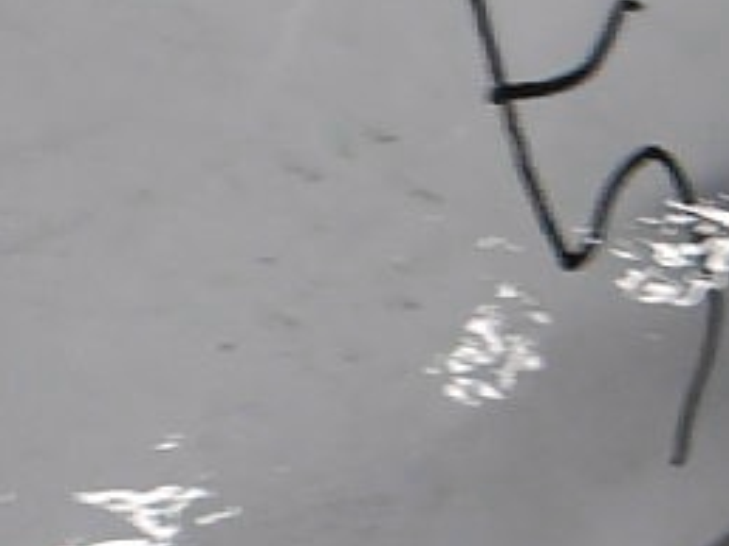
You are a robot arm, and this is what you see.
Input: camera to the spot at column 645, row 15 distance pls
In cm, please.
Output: About 32.2 cm.
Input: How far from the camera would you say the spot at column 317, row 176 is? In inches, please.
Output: About 10.7 in.
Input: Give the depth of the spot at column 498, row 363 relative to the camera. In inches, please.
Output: About 11.2 in.
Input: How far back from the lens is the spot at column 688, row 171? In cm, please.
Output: About 32.0 cm.
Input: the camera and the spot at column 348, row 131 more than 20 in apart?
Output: No.
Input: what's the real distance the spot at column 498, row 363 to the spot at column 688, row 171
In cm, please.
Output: About 7.3 cm.
